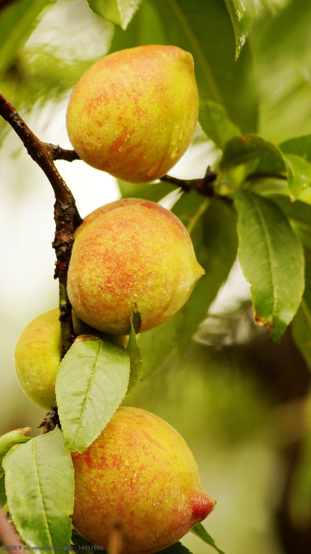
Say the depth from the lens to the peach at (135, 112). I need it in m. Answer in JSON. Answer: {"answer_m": 0.295}
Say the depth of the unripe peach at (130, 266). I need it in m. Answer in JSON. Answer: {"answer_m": 0.286}
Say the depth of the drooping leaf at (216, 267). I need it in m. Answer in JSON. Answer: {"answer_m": 0.405}
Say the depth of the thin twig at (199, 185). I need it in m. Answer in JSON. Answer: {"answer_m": 0.386}
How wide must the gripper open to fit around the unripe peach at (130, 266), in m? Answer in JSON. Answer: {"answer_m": 0.053}
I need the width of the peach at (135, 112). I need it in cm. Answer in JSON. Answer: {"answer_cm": 5.7}
